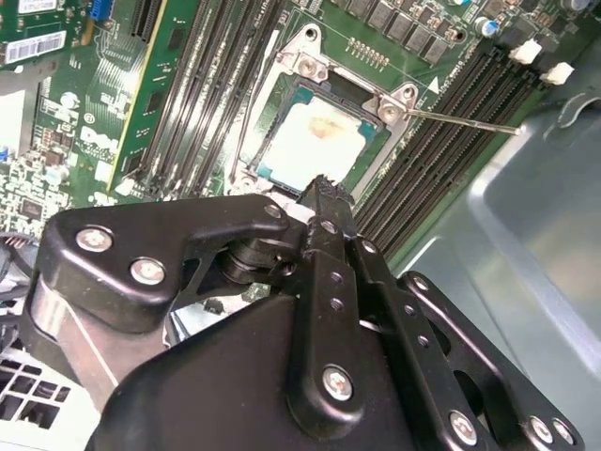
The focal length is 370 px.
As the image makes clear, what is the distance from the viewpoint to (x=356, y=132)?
0.620 feet

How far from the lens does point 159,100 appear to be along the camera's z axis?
17.2 centimetres

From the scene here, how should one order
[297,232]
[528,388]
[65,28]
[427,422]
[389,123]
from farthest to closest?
[389,123] → [65,28] → [297,232] → [528,388] → [427,422]

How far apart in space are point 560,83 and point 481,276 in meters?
0.095

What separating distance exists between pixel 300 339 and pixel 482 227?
0.523 feet

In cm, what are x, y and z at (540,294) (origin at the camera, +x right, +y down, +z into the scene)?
(10.0, 2.9, 15.2)

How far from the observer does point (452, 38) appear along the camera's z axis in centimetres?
17.1

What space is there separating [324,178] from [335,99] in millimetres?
49

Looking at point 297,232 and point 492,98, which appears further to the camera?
point 492,98

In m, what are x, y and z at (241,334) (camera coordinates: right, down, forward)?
(-0.011, 0.021, 0.070)

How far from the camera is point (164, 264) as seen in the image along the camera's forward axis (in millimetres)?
74

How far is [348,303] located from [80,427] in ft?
0.760

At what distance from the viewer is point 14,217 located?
8.81 inches

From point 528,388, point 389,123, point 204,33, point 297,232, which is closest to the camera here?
point 528,388

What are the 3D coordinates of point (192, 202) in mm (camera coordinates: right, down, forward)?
(-28, -6, 97)

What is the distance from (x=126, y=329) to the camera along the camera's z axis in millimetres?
67

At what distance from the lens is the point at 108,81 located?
18.0 centimetres

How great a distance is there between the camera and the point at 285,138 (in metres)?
0.190

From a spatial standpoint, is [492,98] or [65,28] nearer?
[65,28]

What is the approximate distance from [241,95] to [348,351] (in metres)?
0.148

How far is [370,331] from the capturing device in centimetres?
9.1

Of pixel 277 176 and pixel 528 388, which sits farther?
pixel 277 176
